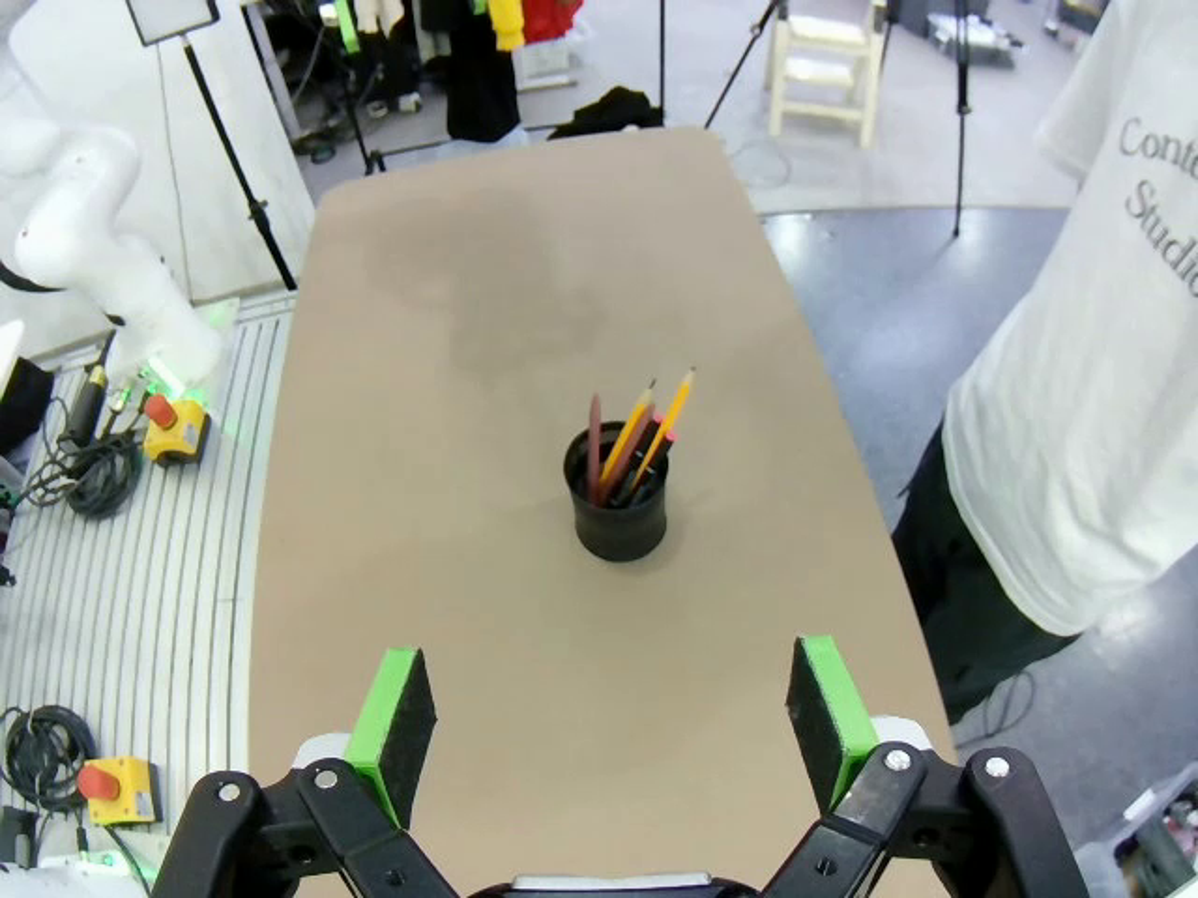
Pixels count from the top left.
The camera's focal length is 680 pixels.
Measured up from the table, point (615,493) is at 2.0 inches.
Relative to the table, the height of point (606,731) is 0.0 inches.
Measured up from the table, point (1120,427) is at 5.8 inches.
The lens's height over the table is 21.6 inches.
